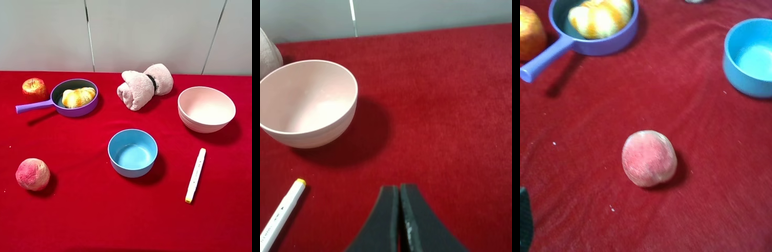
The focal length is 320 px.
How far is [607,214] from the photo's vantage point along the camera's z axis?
0.41m

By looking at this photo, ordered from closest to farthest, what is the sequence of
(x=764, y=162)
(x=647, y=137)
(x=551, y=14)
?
(x=647, y=137)
(x=764, y=162)
(x=551, y=14)

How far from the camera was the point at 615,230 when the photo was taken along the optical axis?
395 millimetres

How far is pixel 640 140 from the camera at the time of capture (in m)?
0.38

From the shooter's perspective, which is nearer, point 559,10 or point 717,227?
point 717,227

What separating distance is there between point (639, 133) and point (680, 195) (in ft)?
0.32

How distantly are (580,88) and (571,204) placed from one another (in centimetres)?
18.2

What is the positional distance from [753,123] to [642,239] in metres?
0.22

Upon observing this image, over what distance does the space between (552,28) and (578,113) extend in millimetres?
183

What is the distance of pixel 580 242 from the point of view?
0.39 metres

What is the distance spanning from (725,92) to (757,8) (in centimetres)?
19.4

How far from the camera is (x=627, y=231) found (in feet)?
1.29

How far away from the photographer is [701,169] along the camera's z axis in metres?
0.43

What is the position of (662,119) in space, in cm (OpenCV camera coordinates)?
(2.4, -0.9, 46.9)

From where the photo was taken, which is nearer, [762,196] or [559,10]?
[762,196]

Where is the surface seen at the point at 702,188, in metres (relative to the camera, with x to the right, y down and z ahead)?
(0.074, 0.082, 0.416)

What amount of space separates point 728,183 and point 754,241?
0.08 m

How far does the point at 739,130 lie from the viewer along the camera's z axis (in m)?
0.46

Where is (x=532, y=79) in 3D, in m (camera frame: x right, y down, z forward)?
(-0.160, -0.066, 0.455)

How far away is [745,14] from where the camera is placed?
1.851 feet

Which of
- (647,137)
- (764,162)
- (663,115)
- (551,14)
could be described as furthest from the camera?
(551,14)

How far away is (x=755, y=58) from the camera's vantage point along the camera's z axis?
0.51 meters

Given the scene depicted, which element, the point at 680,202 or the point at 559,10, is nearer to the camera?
the point at 680,202
